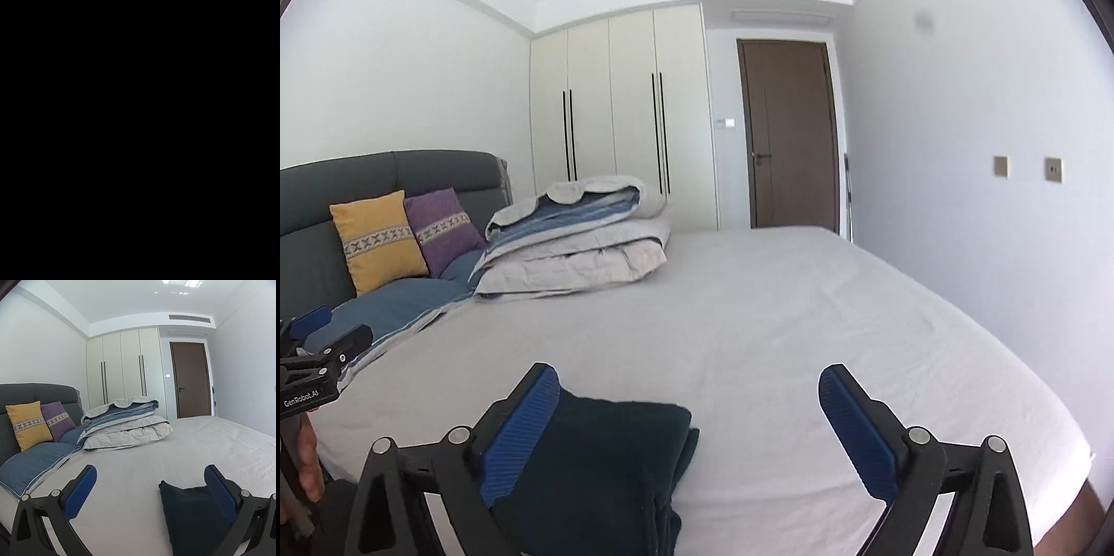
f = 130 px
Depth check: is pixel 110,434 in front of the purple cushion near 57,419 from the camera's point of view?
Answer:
Yep.
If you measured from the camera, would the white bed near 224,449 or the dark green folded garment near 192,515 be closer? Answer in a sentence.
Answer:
Checking the white bed near 224,449 against the dark green folded garment near 192,515, the one with less depth is the dark green folded garment.
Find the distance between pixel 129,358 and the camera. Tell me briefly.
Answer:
Pixel 129,358 is at a depth of 2.44 m.
